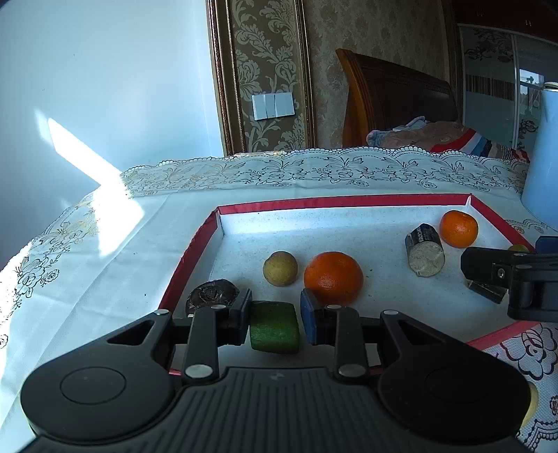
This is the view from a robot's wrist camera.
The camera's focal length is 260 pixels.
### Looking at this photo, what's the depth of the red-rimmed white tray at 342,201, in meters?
Approximately 0.273 m.

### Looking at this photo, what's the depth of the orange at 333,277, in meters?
Approximately 0.172 m.

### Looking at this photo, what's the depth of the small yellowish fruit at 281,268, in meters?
Approximately 0.200 m.

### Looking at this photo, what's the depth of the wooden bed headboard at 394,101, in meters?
Approximately 1.188 m.

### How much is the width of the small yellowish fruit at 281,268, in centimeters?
It measures about 2.8 cm.

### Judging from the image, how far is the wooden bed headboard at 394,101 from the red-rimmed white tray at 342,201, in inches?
50.3 in

